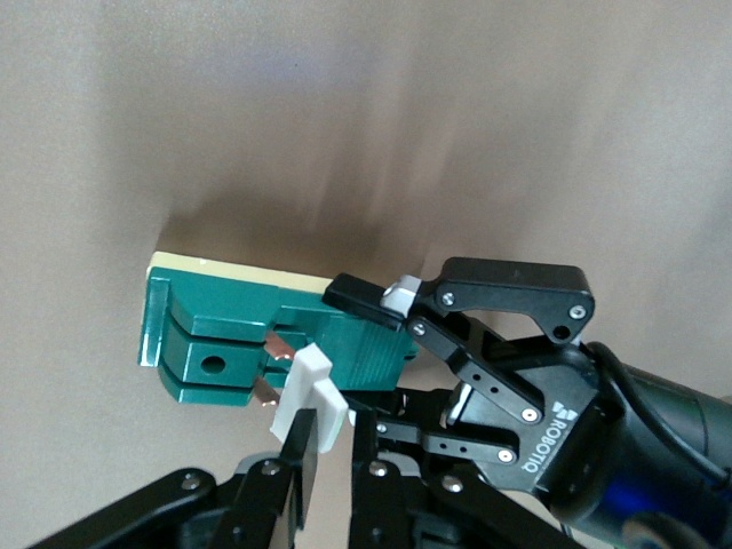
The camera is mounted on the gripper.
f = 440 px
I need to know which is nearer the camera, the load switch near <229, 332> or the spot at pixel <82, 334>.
load switch near <229, 332>
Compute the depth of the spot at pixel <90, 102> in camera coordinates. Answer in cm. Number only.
15.2
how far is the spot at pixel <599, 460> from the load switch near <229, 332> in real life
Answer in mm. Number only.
138
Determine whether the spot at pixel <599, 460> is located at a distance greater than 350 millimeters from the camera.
no
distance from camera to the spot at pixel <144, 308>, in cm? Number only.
16.4
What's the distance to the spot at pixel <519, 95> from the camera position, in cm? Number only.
18.8
